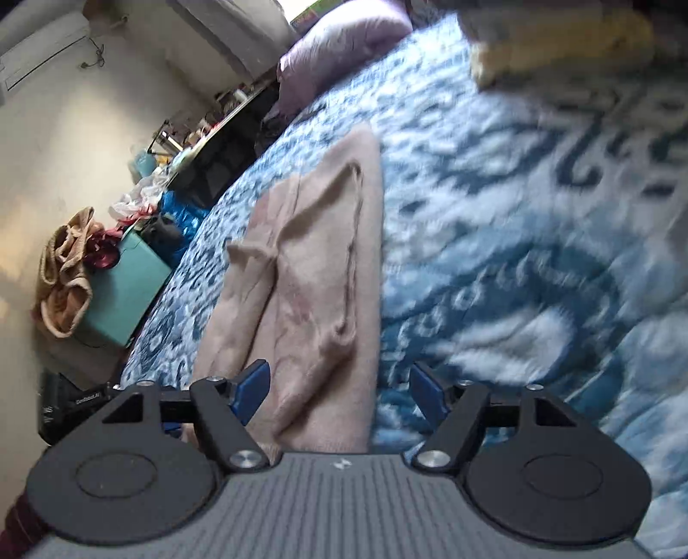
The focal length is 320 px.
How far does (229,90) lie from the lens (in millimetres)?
1838

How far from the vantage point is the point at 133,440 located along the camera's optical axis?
53 mm

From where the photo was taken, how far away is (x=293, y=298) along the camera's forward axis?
28.3 centimetres

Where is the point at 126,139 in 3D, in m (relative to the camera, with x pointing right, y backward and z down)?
(-1.378, -1.570, -0.976)

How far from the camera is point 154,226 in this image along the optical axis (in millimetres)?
1264

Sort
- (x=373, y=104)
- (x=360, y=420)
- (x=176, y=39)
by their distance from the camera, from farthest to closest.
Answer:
(x=176, y=39) → (x=373, y=104) → (x=360, y=420)

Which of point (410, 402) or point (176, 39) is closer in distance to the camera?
point (410, 402)

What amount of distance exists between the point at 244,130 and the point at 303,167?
174.5 centimetres

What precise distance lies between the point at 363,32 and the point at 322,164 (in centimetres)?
93.0

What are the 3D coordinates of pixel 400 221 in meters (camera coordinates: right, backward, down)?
(0.059, -0.298, -0.066)

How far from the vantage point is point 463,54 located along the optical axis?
497mm

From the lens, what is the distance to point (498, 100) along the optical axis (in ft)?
1.04

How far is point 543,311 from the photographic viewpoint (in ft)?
0.53

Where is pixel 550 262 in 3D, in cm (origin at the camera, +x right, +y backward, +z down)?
(13.6, -17.3, -1.8)

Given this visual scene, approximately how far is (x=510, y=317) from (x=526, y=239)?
0.06m

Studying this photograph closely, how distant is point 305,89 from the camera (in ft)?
3.89

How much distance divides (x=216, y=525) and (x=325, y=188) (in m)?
0.35

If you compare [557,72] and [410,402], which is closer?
[410,402]

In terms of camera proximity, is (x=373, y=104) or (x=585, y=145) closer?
(x=585, y=145)

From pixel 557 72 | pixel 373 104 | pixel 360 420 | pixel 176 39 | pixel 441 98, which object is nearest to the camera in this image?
pixel 360 420

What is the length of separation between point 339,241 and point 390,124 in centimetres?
30.0

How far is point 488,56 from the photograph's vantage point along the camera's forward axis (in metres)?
0.30

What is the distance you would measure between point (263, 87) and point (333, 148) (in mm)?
1623
